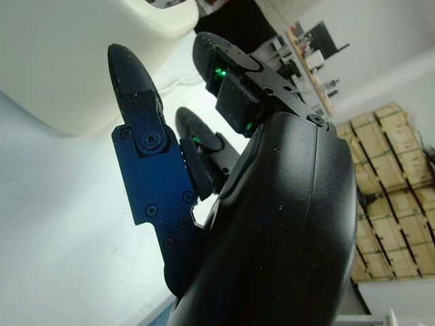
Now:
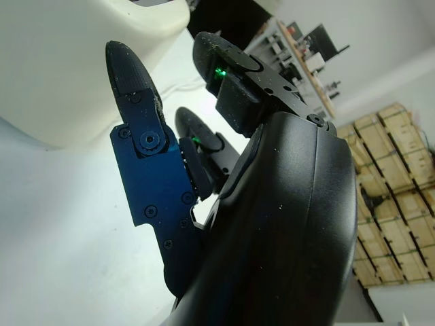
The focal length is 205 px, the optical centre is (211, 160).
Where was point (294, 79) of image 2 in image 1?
[293, 75]
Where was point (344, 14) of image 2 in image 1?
[345, 12]
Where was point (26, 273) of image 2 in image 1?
[42, 250]
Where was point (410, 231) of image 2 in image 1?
[401, 229]
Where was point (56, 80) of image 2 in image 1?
[74, 72]
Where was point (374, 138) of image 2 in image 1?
[369, 137]
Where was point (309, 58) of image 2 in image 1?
[309, 55]
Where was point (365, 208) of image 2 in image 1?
[358, 206]
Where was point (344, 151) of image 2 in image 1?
on the gripper
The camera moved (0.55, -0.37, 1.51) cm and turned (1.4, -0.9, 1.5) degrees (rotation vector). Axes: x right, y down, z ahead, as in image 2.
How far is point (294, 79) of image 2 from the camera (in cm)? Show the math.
In image 1: (293, 75)
Lens distortion: small
Corrected for the turn = (293, 75) rotated by (-1.4, 0.9, -1.5) degrees = (294, 78)
Parallax in y = 78 − 79 = -1 px, too small to triangulate
Depth by eye ≈ 292.0 cm
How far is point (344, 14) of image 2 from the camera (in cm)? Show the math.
In image 1: (345, 12)
Lens distortion: small
Corrected for the turn = (345, 12) rotated by (-1.4, 0.9, -1.5) degrees = (343, 15)
Parallax in x = 343 − 344 = -1 px, too small to triangulate
Depth by eye ≈ 275.3 cm
